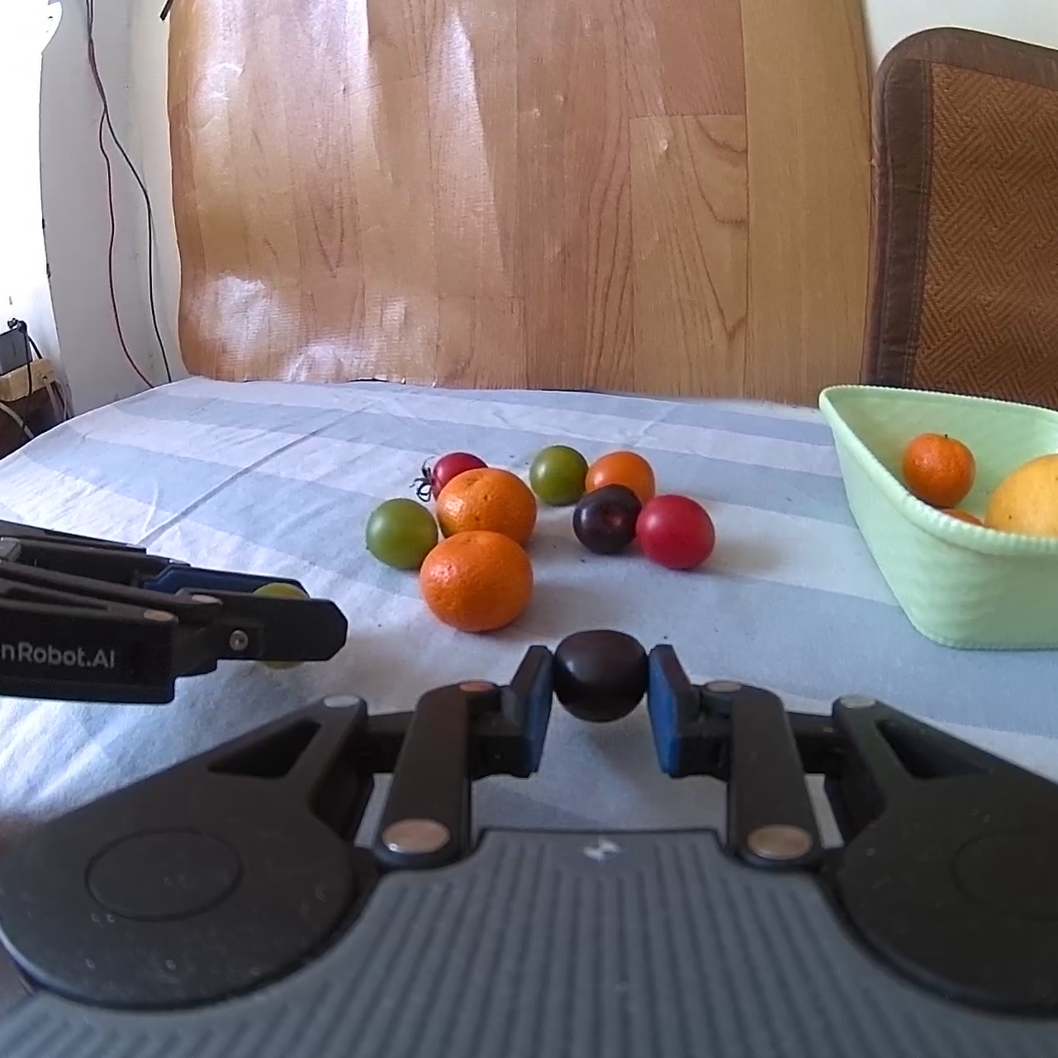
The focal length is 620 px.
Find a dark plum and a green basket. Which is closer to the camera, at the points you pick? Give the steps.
Dark plum: pixel (600, 675), depth ≈ 13.4 cm
Green basket: pixel (1025, 596), depth ≈ 16.3 cm
Compare the depths: 13.4 < 16.3
Answer: dark plum
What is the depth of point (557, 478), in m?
0.287
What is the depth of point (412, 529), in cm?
23.8
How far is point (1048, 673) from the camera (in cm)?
17.1
